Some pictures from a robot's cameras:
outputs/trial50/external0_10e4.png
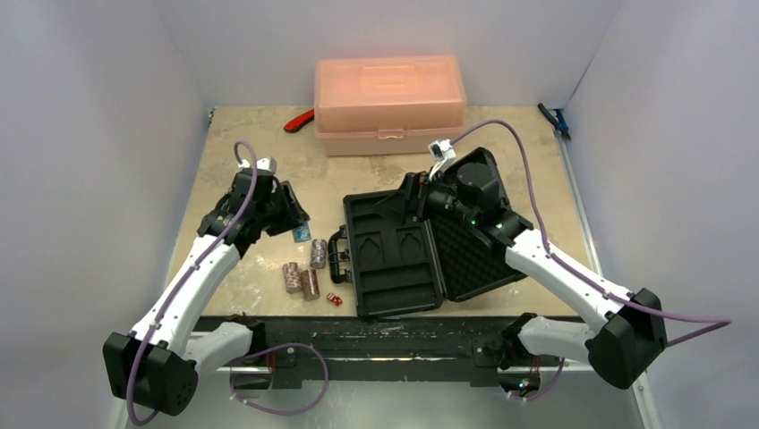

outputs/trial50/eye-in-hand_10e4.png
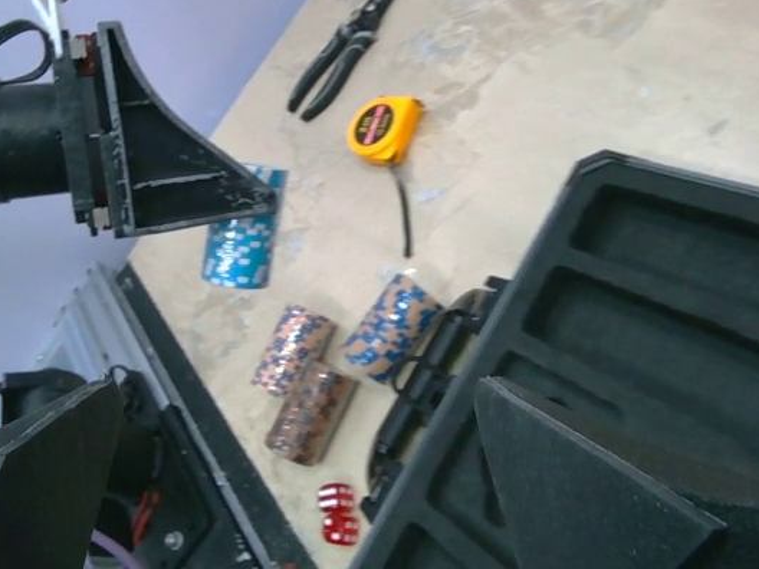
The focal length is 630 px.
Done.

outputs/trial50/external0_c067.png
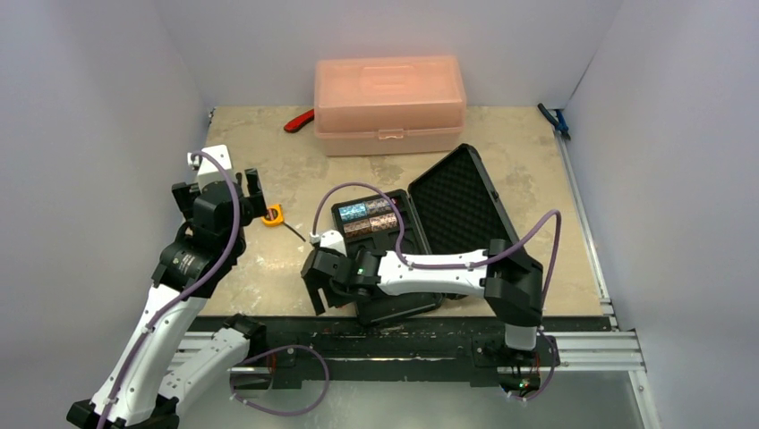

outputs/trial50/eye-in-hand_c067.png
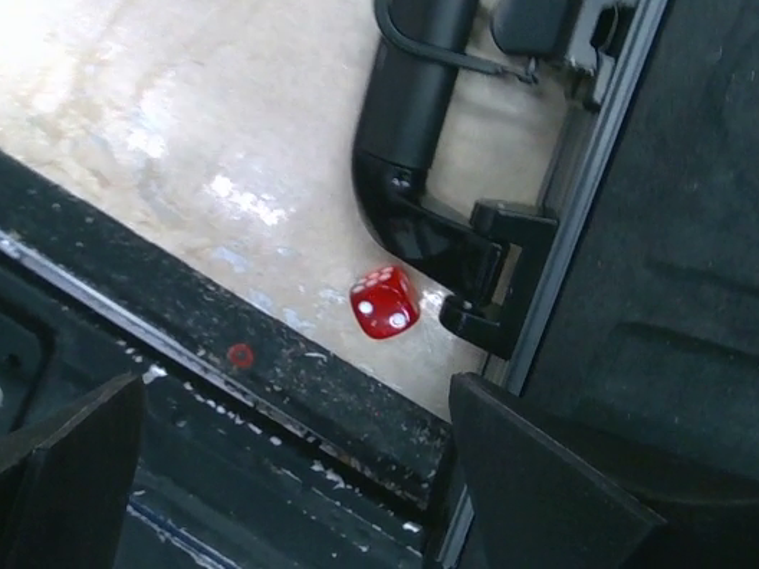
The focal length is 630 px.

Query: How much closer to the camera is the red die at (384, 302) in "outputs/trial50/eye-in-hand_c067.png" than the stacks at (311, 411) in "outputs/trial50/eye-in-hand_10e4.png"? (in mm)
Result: 232
